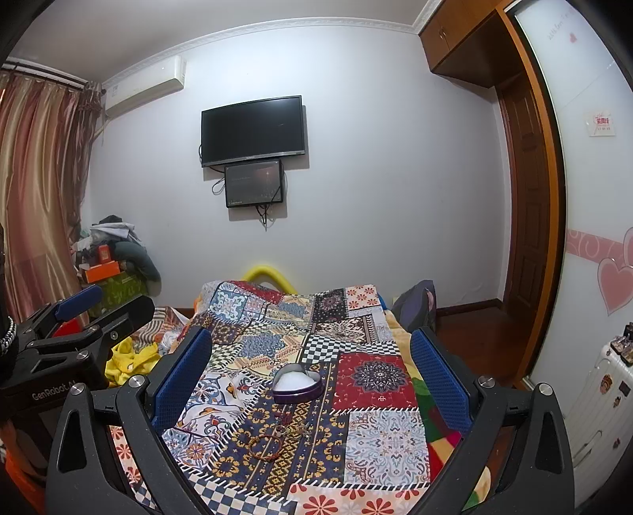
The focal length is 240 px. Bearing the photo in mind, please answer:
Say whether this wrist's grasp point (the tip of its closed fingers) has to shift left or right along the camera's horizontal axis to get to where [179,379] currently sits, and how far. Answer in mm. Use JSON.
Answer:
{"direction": "left", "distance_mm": 56}

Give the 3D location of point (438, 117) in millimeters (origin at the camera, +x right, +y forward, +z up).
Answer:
(1001, 1453, 1113)

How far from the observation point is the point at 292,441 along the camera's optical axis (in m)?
0.31

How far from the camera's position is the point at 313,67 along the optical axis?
1394 mm

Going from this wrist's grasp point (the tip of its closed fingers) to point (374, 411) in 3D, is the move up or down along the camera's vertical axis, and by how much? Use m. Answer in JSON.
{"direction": "down", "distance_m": 0.219}

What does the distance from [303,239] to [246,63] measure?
147.6 cm

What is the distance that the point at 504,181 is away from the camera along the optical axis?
1530mm

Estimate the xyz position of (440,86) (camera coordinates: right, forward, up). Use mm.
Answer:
(1069, 1382, 1421)

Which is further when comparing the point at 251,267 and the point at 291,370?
the point at 251,267

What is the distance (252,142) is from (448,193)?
57.80 inches

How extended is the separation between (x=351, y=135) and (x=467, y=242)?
1.23 meters

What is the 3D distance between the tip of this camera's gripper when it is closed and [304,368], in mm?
450

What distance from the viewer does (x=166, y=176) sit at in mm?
1581

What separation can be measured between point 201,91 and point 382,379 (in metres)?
2.10

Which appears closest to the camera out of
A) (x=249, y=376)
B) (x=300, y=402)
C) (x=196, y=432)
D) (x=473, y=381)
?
(x=473, y=381)

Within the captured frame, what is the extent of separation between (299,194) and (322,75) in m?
0.94

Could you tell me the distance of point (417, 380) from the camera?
1.402ft

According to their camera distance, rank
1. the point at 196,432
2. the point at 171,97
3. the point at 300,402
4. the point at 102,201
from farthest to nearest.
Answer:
1. the point at 102,201
2. the point at 171,97
3. the point at 300,402
4. the point at 196,432

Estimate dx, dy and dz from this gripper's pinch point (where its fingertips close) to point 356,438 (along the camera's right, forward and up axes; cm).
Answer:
(7.2, 16.6, -23.0)

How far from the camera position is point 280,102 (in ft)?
4.60

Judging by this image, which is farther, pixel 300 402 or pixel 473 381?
pixel 300 402

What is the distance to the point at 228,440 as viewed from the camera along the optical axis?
297 mm

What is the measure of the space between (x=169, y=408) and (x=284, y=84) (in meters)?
1.92

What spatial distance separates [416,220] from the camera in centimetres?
163.6

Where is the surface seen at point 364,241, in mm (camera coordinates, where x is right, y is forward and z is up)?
(387, 1675, 144)

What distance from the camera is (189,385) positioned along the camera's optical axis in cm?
9.2
